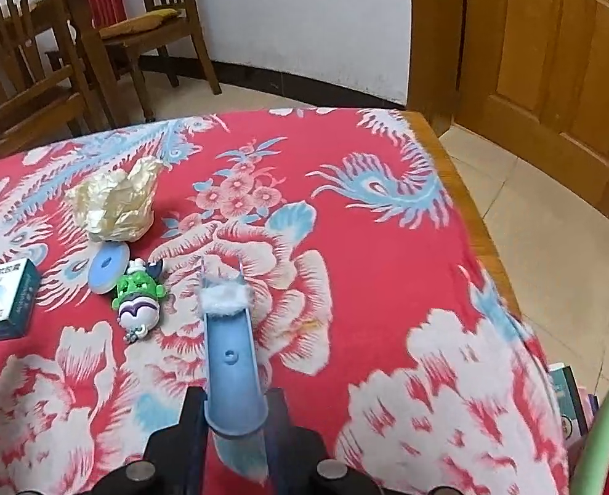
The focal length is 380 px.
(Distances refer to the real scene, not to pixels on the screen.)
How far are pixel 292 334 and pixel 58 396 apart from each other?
12.3 centimetres

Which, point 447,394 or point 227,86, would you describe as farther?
point 227,86

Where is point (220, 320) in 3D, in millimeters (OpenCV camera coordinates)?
(-31, 27, 134)

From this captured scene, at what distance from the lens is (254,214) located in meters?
0.235

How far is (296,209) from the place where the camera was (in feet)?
0.782

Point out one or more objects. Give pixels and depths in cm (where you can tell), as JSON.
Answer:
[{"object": "green toy keychain", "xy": [140, 295], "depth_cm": 17.2}, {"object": "crumpled yellowish paper ball", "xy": [114, 201], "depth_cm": 18.5}, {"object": "wooden door", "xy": [564, 36]}, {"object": "blue disc", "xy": [109, 263], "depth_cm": 19.4}]

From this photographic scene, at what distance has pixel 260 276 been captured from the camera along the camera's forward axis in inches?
7.90

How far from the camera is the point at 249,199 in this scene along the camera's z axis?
247 millimetres

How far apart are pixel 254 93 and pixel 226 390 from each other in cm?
176.2

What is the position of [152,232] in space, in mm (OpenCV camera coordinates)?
(-96, -11, 228)

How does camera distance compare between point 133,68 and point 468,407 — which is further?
point 133,68

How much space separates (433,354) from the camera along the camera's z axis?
0.545 feet

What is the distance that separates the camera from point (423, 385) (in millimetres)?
156

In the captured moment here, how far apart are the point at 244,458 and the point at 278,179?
184 mm

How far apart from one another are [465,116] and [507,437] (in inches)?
58.37

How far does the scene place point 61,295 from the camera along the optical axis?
194 millimetres

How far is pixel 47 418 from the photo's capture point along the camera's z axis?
0.139 meters
